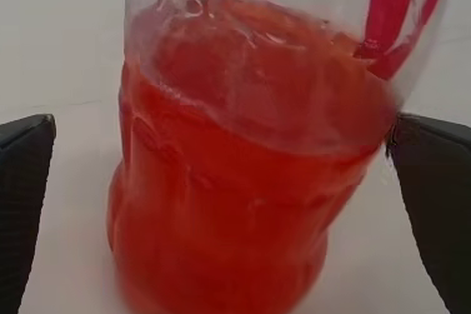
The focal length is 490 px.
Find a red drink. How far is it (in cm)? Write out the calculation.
Position in the image: (225, 219)
Endpoints: (121, 119), (337, 215)
Apparent size = √((337 - 121)² + (215 - 119)²) = 236 px
Actual size ≈ 5.2 cm
Depth = focal length · actual size / apparent size = 490 · 5.2 / 236 = 10.8 cm
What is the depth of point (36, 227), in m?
0.091
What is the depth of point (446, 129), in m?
0.084
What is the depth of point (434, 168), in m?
0.084
